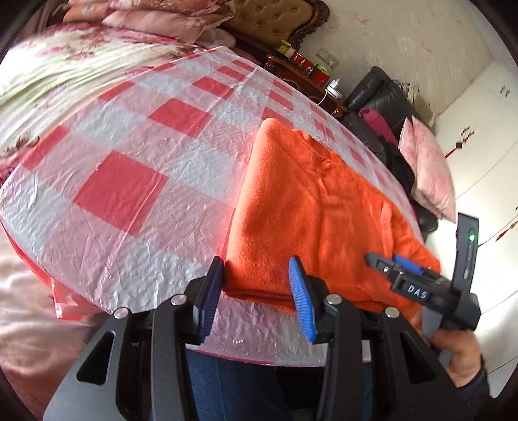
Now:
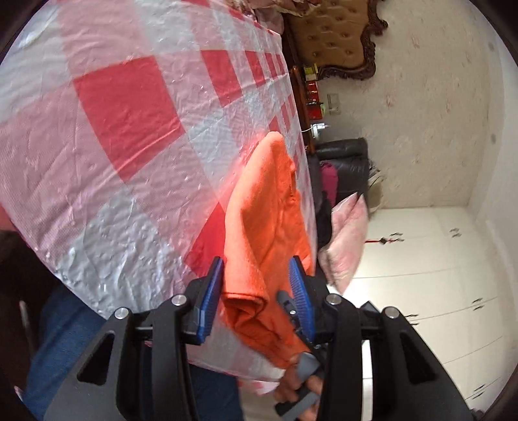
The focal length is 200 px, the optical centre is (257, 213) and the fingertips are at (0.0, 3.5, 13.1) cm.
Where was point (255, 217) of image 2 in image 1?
[275, 204]
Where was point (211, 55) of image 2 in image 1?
[160, 111]
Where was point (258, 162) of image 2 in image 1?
[257, 155]
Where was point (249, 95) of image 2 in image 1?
[221, 110]
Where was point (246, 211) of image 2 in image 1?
[253, 206]
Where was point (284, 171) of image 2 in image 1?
[297, 144]
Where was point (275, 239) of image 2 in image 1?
[324, 209]
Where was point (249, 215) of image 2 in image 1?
[259, 207]
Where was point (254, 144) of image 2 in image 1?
[252, 142]
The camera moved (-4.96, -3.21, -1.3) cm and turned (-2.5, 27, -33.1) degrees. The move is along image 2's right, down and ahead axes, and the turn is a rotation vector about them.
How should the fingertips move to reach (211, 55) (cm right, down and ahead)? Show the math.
Same point in image 1: (160, 111)
Lens distortion: noticeable, but triangulation still works here
With the camera's turn undone = (160, 111) rotated by (2.5, -27, 33.1) degrees = (119, -21)
Shift in x = 119 − 211 = -92 px
Pixels from centre = 119 − 257 = -138 px
Depth = (focal length × move right − pixels from centre × move ahead) / shift = (200 × (-4.96) − (-138) × (-1.3)) / (-92) = (-992 − 179.4) / (-92) = -1171.4 / (-92) = 12.7 cm
Right of the camera ≈ -3.9 cm
Down from the camera ≈ -13.4 cm
Offset = (right, down, depth) − fingertips = (-3.9, -13.4, 12.7) − (0.0, 3.5, 13.1) = (-3.9, -16.9, -0.4) cm
Between the fingers? no
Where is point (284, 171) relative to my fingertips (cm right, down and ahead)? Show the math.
Same point in image 1: (297, 144)
Lens distortion: too large to triangulate
Depth by eye ≈ 25.2 cm
Right of the camera = (x − centre x) × depth / focal length = (284 − 257) × 25.2 / 200 = 3.4 cm
Down from the camera = (y − centre y) × depth / focal length = (171 − 213) × 25.2 / 200 = -5.3 cm
Offset = (right, down, depth) − fingertips = (3.4, -5.3, 25.2) − (0.0, 3.5, 13.1) = (3.4, -8.8, 12.1) cm
Between the fingers? no
